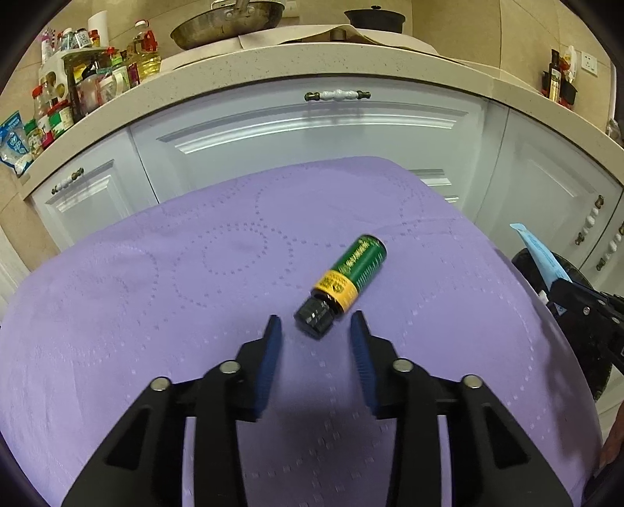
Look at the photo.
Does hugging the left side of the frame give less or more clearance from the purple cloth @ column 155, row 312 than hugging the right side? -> less
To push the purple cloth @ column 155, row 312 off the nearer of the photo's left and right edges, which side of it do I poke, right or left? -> right
